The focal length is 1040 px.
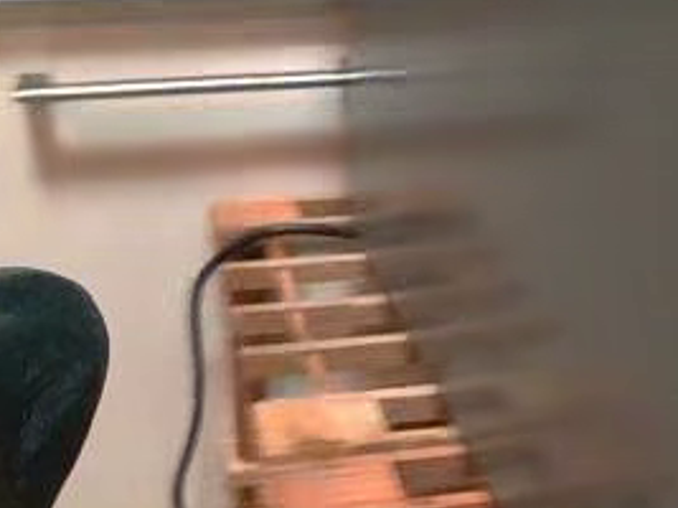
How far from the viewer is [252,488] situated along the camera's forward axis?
408mm

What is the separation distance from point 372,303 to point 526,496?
7.58 inches

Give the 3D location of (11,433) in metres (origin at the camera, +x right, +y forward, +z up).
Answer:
(-0.025, 0.080, -0.014)

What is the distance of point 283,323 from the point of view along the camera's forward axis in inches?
20.74

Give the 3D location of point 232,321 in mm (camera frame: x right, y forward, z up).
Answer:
(-55, 529, -34)

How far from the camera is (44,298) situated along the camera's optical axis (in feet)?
0.30

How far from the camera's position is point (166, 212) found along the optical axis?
2.047 feet

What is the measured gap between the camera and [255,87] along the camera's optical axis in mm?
592

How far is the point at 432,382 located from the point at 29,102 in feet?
0.92

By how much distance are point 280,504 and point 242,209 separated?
26.4cm

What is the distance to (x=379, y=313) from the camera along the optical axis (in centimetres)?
52.1

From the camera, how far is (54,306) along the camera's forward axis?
3.63 inches

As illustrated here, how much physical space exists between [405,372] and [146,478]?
300mm

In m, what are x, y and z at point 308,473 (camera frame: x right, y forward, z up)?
(-0.012, 0.401, -0.085)

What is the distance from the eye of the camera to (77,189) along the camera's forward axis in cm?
60.8

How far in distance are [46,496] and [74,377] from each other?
11 millimetres

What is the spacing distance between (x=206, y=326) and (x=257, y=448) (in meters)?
0.25

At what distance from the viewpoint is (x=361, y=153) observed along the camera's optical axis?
22.29 inches
